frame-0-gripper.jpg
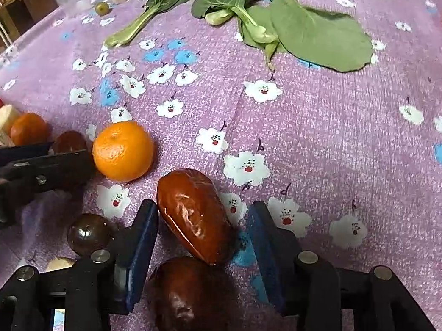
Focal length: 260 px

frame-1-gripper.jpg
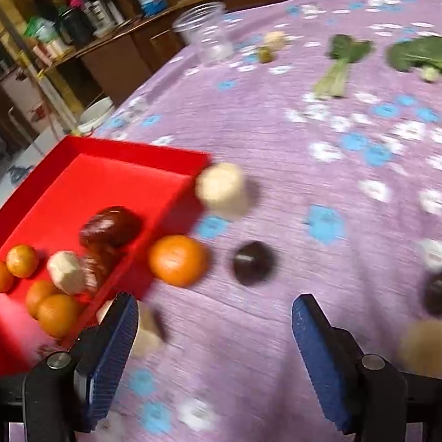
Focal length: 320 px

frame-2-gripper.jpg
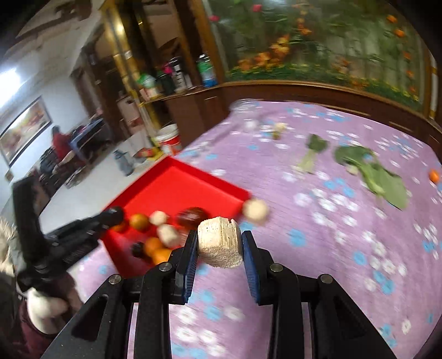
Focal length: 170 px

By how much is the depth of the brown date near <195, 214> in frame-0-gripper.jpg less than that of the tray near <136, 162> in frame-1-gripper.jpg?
208 millimetres.

